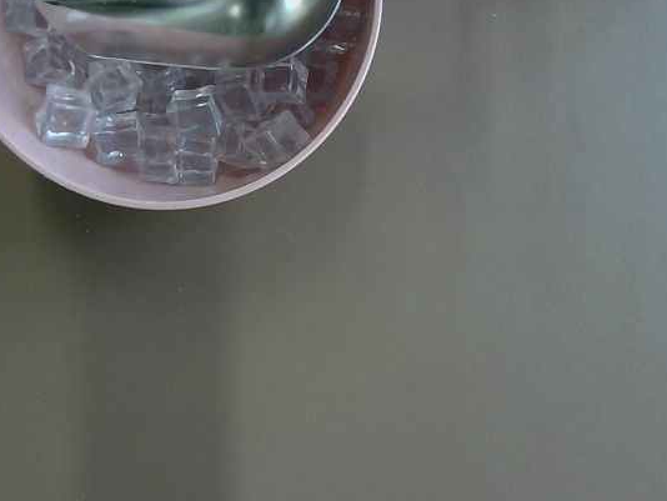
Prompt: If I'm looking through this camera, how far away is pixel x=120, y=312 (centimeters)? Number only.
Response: 35.4

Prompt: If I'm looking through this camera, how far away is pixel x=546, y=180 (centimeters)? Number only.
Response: 36.1

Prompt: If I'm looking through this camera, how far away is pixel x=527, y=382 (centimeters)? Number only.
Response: 36.3

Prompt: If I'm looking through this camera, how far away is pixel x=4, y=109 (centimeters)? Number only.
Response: 26.7

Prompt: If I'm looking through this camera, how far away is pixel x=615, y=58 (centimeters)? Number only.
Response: 36.1

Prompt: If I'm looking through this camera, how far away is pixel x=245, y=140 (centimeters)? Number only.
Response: 29.4

